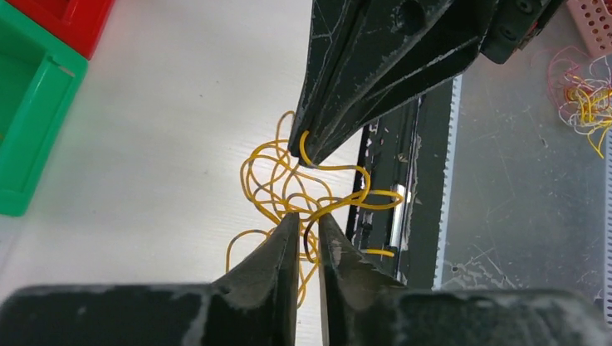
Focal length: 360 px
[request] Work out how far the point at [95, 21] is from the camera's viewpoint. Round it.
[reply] Around 0.27 metres
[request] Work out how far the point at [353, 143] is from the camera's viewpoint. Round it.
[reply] Around 0.39 metres
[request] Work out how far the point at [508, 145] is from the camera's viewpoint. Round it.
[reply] Around 0.49 metres
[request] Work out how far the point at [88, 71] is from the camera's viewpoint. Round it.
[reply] Around 0.29 metres
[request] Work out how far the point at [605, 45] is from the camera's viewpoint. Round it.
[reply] Around 0.57 metres
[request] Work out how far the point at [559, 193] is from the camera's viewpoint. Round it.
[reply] Around 0.52 metres
